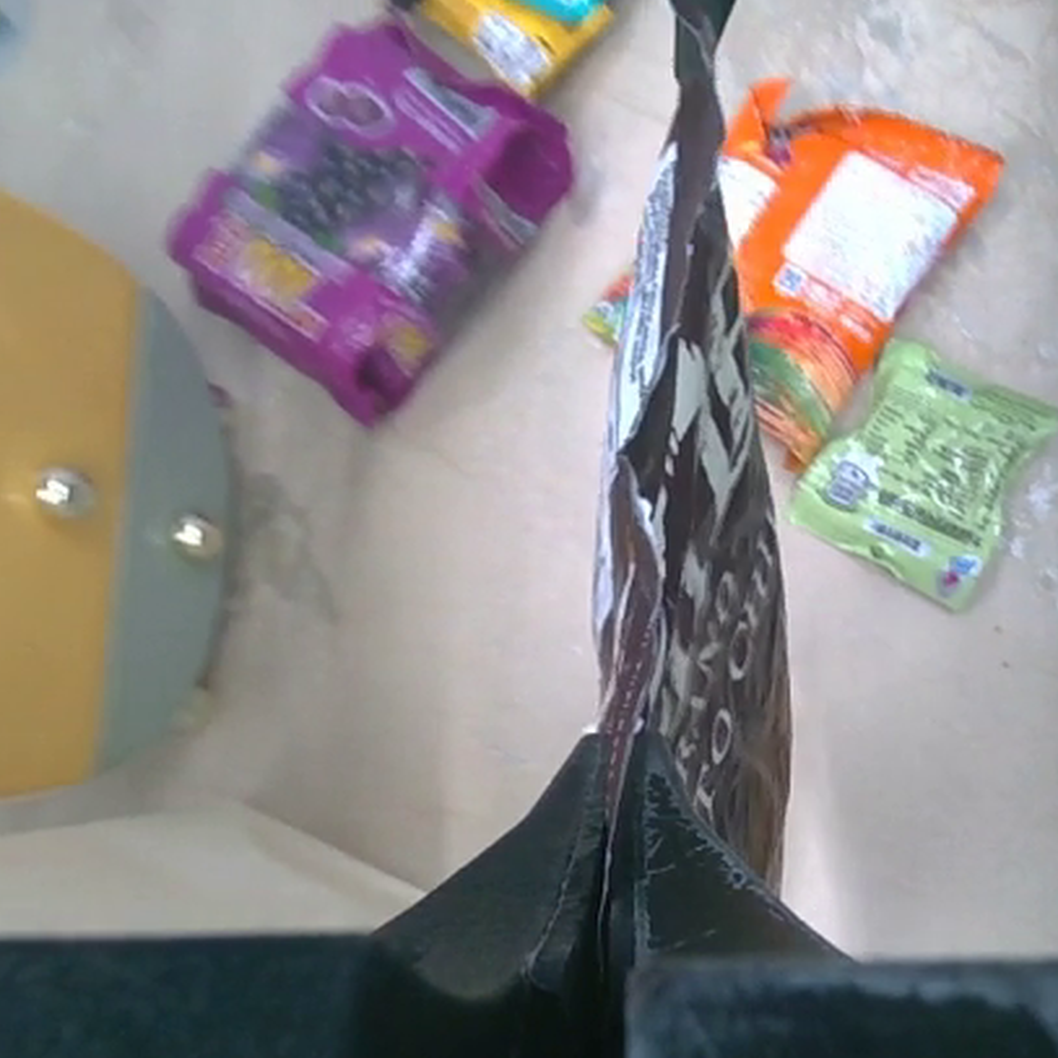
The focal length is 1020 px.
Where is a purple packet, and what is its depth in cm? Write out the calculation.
Position in the image: (367, 214)
Opposite edges: (266, 119), (482, 295)
Apparent size = √((482 − 266)² + (295 − 119)²) = 279 px
True size ≈ 13.5 cm
Depth = focal length × true size ÷ apparent size = 1020 × 13.5 ÷ 279 = 49.4 cm
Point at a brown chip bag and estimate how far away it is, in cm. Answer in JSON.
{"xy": [705, 604], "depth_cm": 15.0}
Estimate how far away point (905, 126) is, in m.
0.463
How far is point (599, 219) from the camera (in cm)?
51.3
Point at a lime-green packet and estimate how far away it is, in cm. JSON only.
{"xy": [926, 469], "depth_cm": 45.1}
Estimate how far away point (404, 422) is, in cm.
51.5
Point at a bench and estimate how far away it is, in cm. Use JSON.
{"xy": [432, 630], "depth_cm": 49.5}
